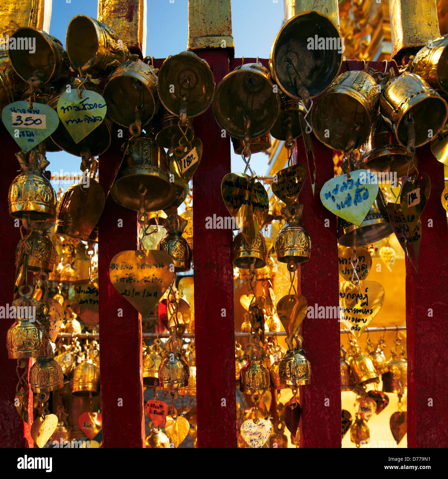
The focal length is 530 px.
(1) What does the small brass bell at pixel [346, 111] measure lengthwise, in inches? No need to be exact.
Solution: 3 in.
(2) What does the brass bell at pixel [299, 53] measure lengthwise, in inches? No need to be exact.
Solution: 4 in.
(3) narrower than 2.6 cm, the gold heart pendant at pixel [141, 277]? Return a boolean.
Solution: False
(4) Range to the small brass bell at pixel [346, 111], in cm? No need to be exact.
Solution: 55 cm.
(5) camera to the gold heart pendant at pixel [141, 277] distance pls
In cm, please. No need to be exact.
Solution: 52 cm.
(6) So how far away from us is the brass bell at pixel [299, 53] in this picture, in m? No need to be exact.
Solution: 0.52 m.
